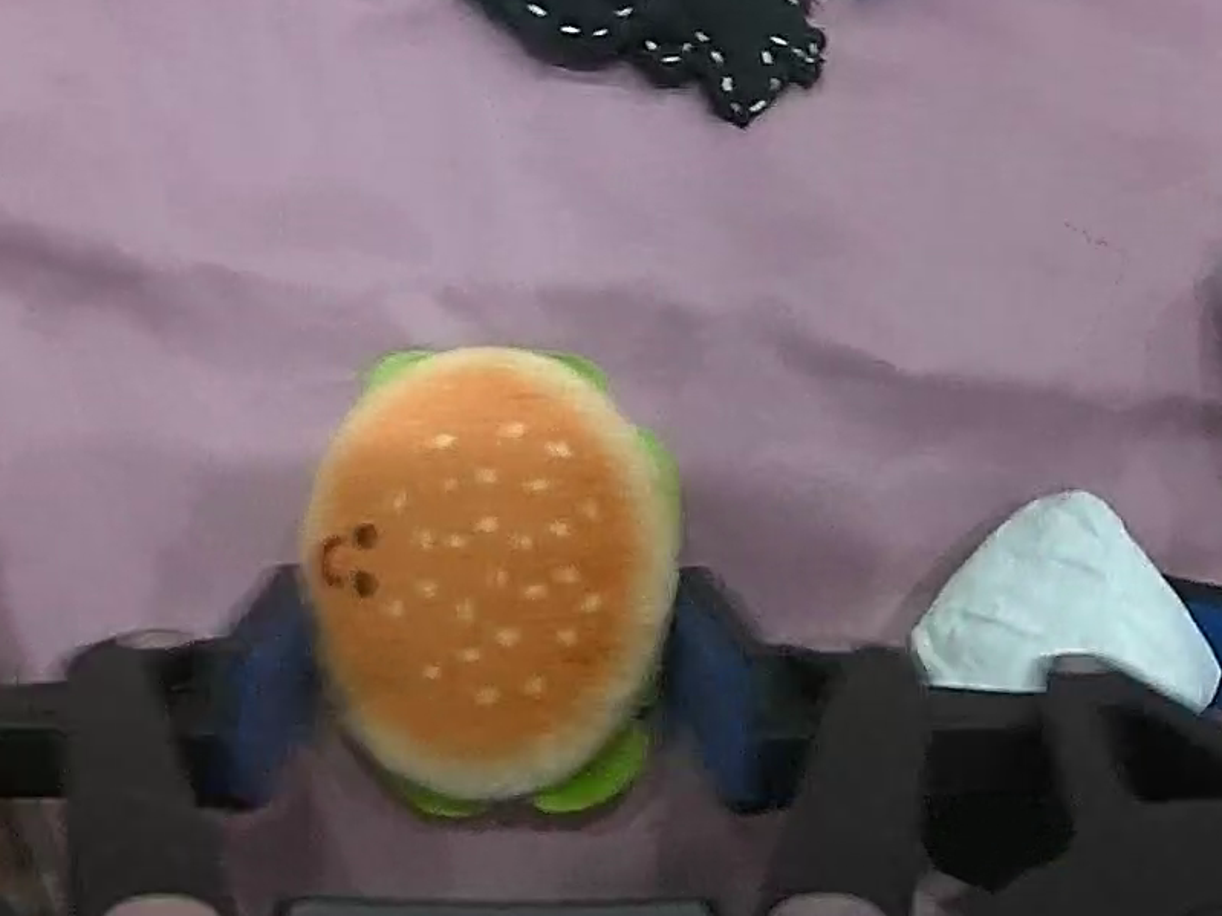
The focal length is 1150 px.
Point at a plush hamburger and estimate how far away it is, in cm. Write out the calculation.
Location: (487, 526)
Endpoints: (489, 349), (489, 803)
Size in the image = 803 − 349 = 454 px
Actual size ≈ 5.6 cm
Distance from the camera = focal length × actual size / size in the image = 1150 × 5.6 / 454 = 14.2 cm
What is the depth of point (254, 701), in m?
0.11
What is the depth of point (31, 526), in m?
0.17
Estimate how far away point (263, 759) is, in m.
0.11
